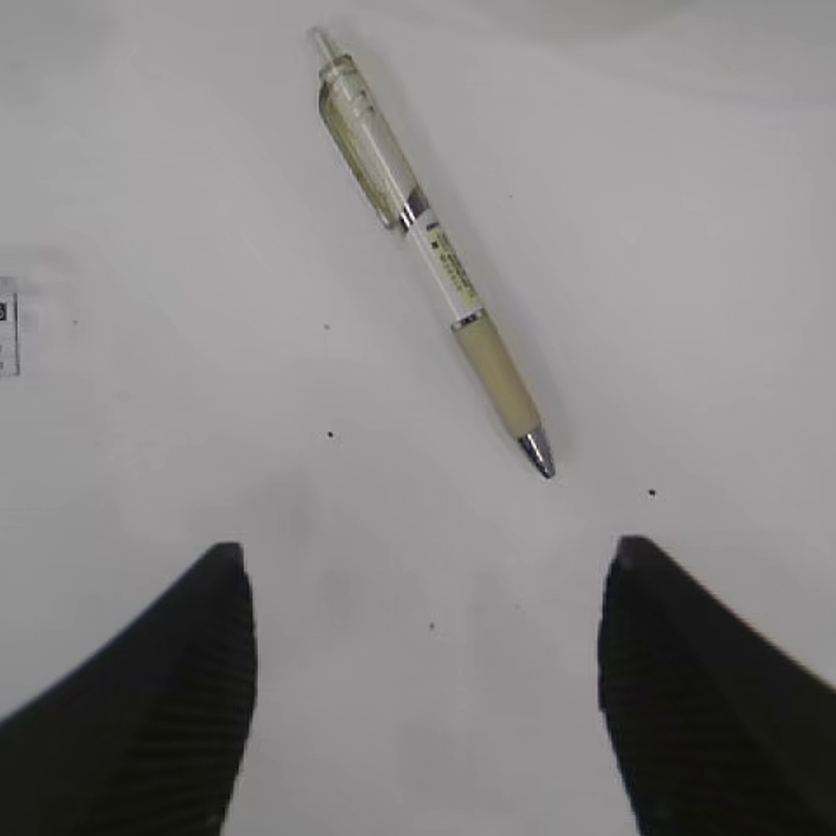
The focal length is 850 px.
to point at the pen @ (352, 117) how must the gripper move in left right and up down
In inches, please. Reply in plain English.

Translate 0.7 in to the left and 1.6 in up.

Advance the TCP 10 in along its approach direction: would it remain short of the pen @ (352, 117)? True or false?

false

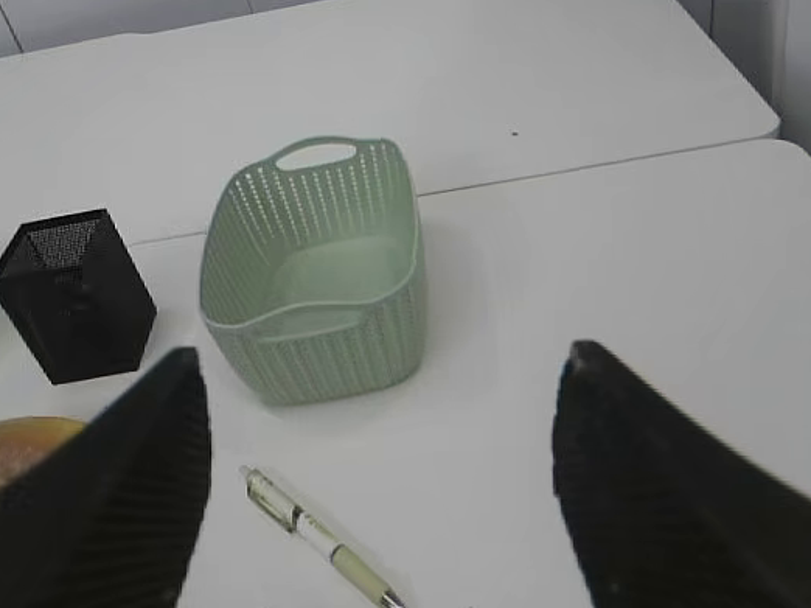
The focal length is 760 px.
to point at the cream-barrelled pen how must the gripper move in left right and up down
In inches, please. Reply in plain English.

Translate 2.5 in to the left and 10.9 in down.

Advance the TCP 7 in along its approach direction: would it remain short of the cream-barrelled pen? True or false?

true

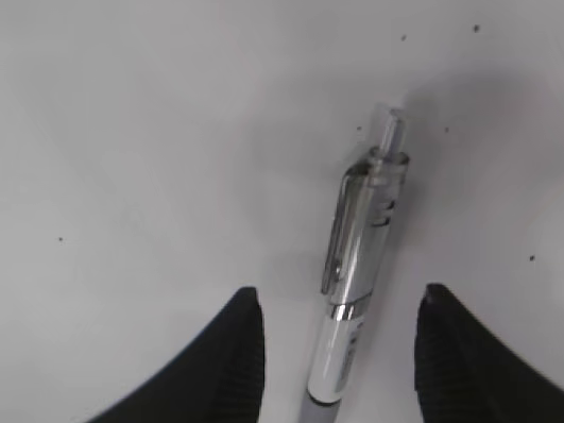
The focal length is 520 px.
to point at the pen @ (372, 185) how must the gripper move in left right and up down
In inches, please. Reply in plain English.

Translate 0.4 in to the right and 0.8 in up.

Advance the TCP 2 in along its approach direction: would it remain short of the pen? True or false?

false

